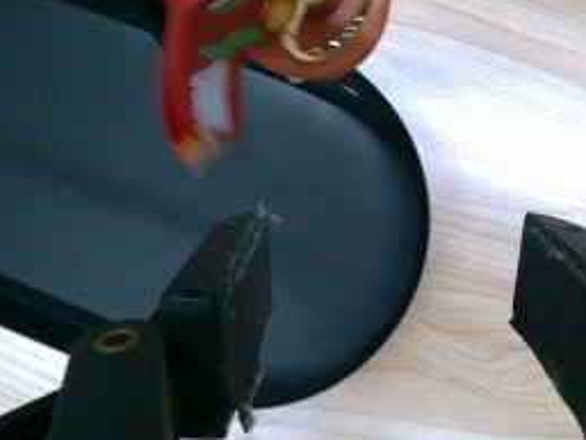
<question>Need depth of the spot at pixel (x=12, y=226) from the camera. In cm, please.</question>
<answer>About 25 centimetres from the camera.</answer>
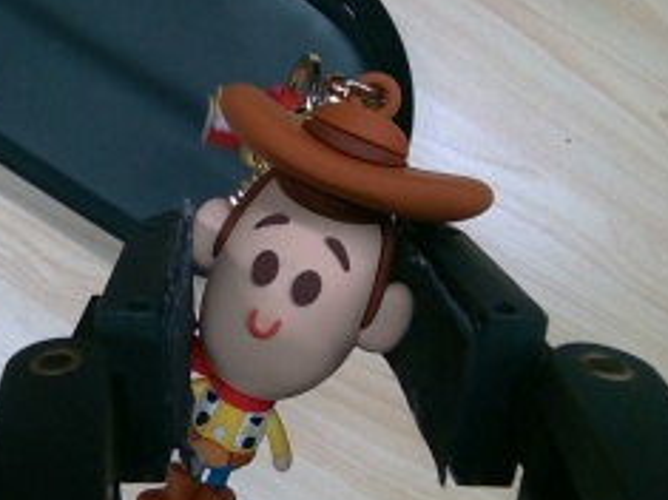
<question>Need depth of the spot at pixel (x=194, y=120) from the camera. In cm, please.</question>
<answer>About 28 centimetres from the camera.</answer>
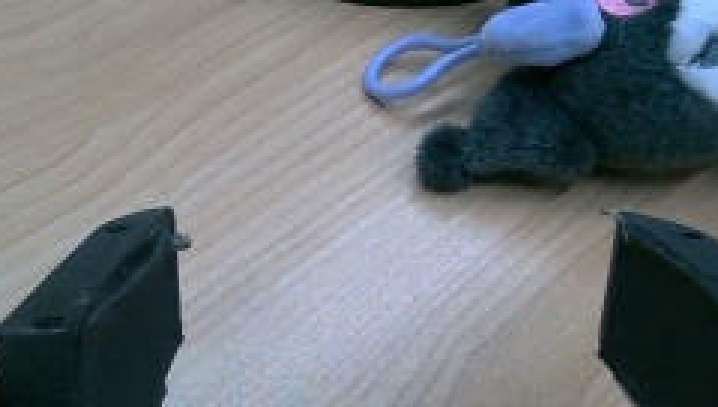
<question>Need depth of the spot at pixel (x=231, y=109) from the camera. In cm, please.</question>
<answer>About 20 centimetres from the camera.</answer>
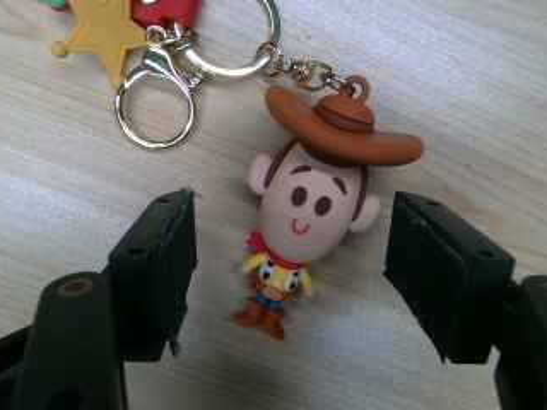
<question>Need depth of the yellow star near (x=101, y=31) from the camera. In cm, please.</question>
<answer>About 10 centimetres from the camera.</answer>
